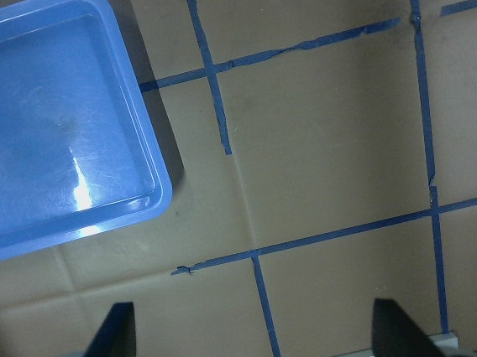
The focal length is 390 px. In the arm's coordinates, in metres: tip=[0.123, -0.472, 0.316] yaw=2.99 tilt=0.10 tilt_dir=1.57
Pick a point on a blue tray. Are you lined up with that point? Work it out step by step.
Blue tray: pixel (57, 160)
Where the gripper would land: (228, 159)
Error right in the image ≈ -0.206 m
Error up in the image ≈ 0.005 m
Image right, in the arm's axes = (cos(yaw), sin(yaw)) = (cos(2.99), sin(2.99)) = (-0.989, 0.151)
Image up, in the arm's axes = (-sin(yaw), cos(yaw)) = (-0.151, -0.989)
Move = error right × image right + error up × image up = -0.206 × (-0.989, 0.151) + 0.005 × (-0.151, -0.989) = (0.203, -0.036) m
New position = tip + move = (0.123, -0.472) + (0.203, -0.036) = (0.326, -0.508) m
Length of the move = √(0.203² + (-0.036)²) = 0.206 m
Lined up (within 0.02 m)? 0.206 ≥ 0.02, so no
